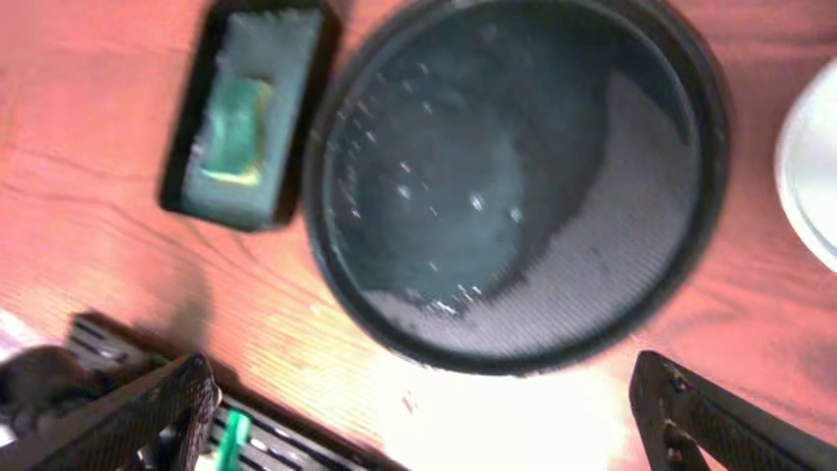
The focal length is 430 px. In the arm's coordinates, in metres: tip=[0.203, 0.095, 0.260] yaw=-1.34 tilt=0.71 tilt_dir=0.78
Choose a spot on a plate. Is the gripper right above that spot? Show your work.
Plate: at (815, 156)
Where the gripper would land: (553, 328)
Offset right in the image ≈ 0.169 m
Offset up in the image ≈ 0.115 m
Image right, in the arm's axes = (cos(yaw), sin(yaw)) = (cos(-1.34), sin(-1.34)) = (0.229, -0.973)
Image up, in the arm's axes = (-sin(yaw), cos(yaw)) = (0.973, 0.229)
Move = offset right · image right + offset up · image up = 0.169 · (0.229, -0.973) + 0.115 · (0.973, 0.229) = (0.151, -0.138) m
New position = tip + move = (0.203, 0.095) + (0.151, -0.138) = (0.354, -0.043) m
Distance to move = √(0.151² + (-0.138)²) = 0.205 m
Lined up (within 0.02 m)? 0.205 ≥ 0.02, so no
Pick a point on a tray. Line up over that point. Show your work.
Tray: at (509, 183)
Where the gripper would land: (553, 328)
Offset right in the image ≈ -0.032 m
Offset up in the image ≈ 0.119 m
Image right, in the arm's axes = (cos(yaw), sin(yaw)) = (cos(-1.34), sin(-1.34)) = (0.229, -0.973)
Image up, in the arm's axes = (-sin(yaw), cos(yaw)) = (0.973, 0.229)
Move = offset right · image right + offset up · image up = -0.032 · (0.229, -0.973) + 0.119 · (0.973, 0.229) = (0.108, 0.058) m
New position = tip + move = (0.203, 0.095) + (0.108, 0.058) = (0.311, 0.153) m
Distance to move = √(0.108² + 0.058²) = 0.123 m
Lined up before moving (within 0.02 m)? 0.123 ≥ 0.02, so no
